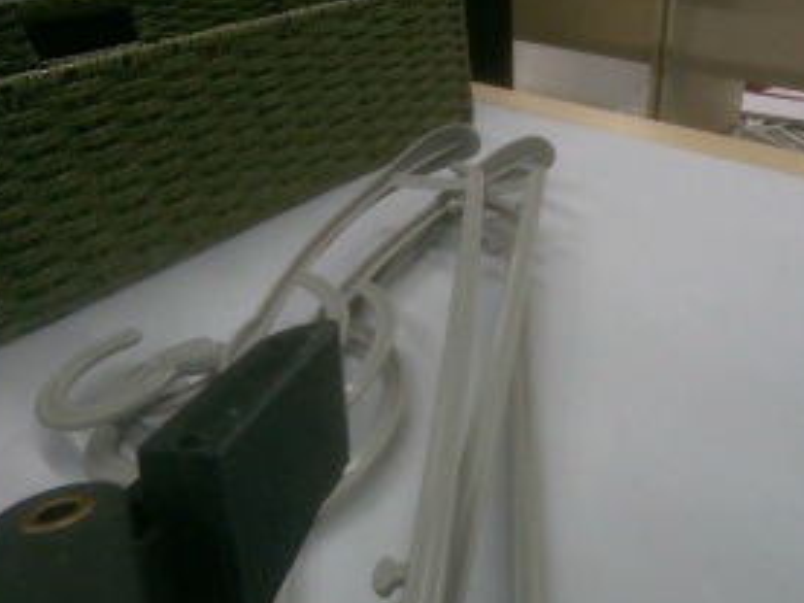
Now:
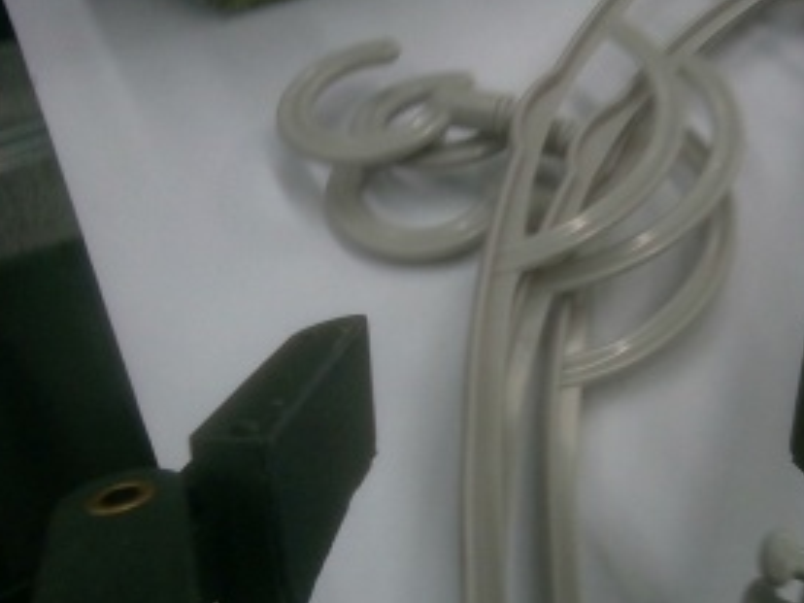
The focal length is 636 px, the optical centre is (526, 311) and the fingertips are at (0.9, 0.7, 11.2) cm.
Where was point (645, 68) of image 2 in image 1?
[324, 306]
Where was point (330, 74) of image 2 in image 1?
[85, 363]
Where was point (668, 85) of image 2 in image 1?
[341, 316]
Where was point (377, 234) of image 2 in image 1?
[128, 472]
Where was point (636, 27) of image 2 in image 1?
[319, 275]
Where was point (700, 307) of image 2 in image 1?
[390, 433]
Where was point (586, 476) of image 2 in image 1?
[310, 597]
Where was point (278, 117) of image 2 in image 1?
[36, 409]
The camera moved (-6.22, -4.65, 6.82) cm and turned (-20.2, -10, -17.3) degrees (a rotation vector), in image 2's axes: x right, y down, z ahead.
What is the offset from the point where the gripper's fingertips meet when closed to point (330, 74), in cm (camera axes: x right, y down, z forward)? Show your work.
Same point in image 1: (85, 363)
Lens distortion: small
Without the rotation = (85, 363) rotated by (20.2, 10, 17.3) degrees = (247, 27)
Shift in x = 247 − 330 = -83 px
Pixels from centre = 247 − 526 = -279 px
Depth = (focal length × move right − pixels from centre × move ahead) ÷ shift = (636 × (-6.22) − (-279) × 6.82) ÷ (-83) = (-3955.92 − (-1902.78)) ÷ (-83) = -2053.14 ÷ (-83) = 24.7 cm
Right of the camera = (x − centre x) × depth ÷ focal length = (330 − 526) × 24.7 ÷ 636 = -7.6 cm
Down from the camera = (y − centre y) × depth ÷ focal length = (74 − 311) × 24.7 ÷ 636 = -9.2 cm
Offset = (right, down, depth) − fingertips = (-7.6, -9.2, 24.7) − (0.9, 0.7, 11.2) = (-8.5, -9.9, 13.5) cm
Would the fingertips close on that exact spot? no
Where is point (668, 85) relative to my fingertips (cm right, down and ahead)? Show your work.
Same point in image 1: (341, 316)
Lens distortion: small
Without the rotation = (341, 316) rotated by (20.2, 10, 17.3) degrees = (489, 47)
Shift in x = 489 − 668 = -179 px
Pixels from centre = 489 − 526 = -37 px
Depth = (focal length × move right − pixels from centre × move ahead) ÷ shift = (636 × (-6.22) − (-37) × 6.82) ÷ (-179) = (-3955.92 − (-252.34)) ÷ (-179) = -3703.58 ÷ (-179) = 20.7 cm
Right of the camera = (x − centre x) × depth ÷ focal length = (668 − 526) × 20.7 ÷ 636 = 4.6 cm
Down from the camera = (y − centre y) × depth ÷ focal length = (85 − 311) × 20.7 ÷ 636 = -7.4 cm
Offset = (right, down, depth) − fingertips = (4.6, -7.4, 20.7) − (0.9, 0.7, 11.2) = (3.7, -8.1, 9.5) cm
Would the fingertips close on that exact spot? no
